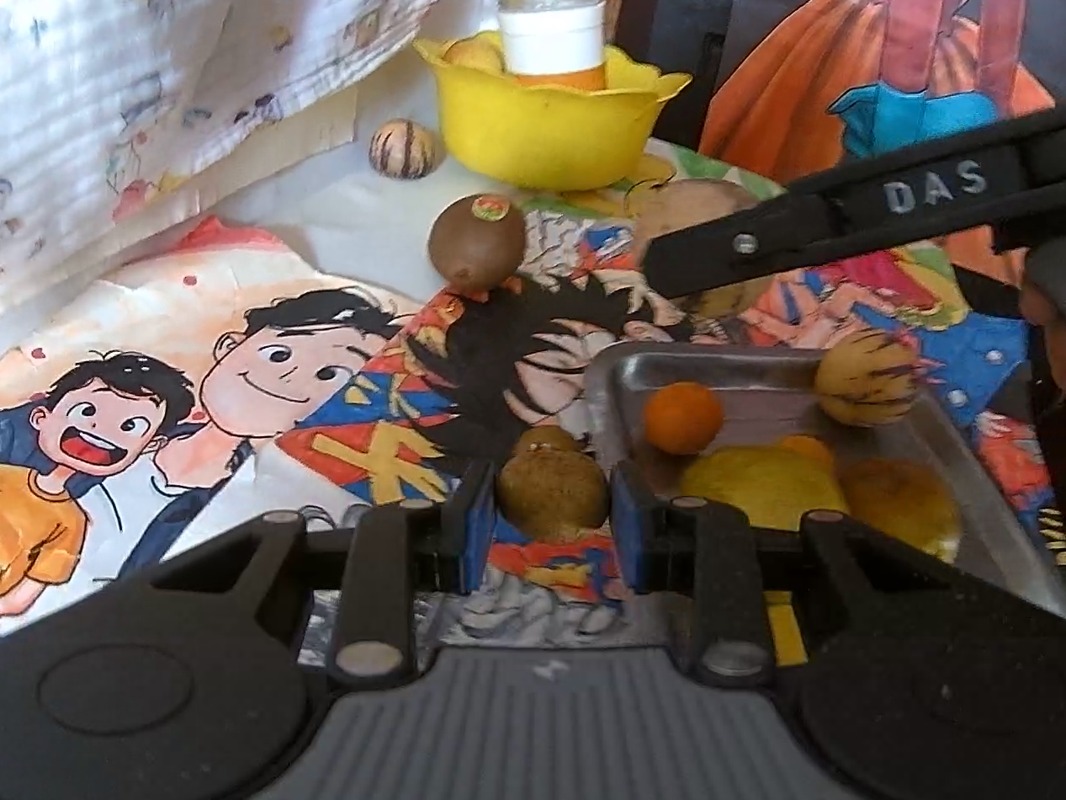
Q1. 4.3 centimetres wide hole, the kiwi at pixel (479, 237) pass or not
A1. nope

